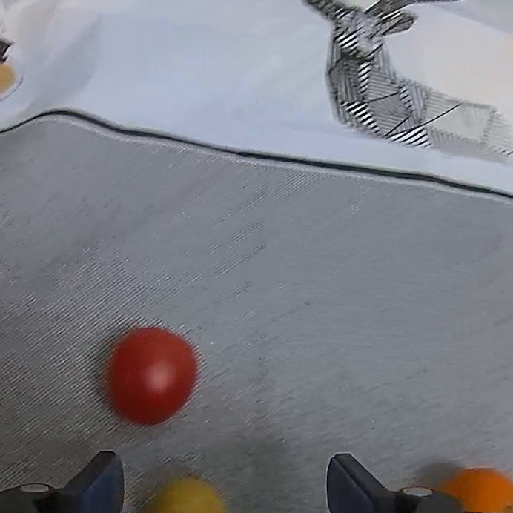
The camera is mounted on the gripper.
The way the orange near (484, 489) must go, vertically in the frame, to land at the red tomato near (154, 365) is up.
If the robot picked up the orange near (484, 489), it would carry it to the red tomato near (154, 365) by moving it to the left in the frame.
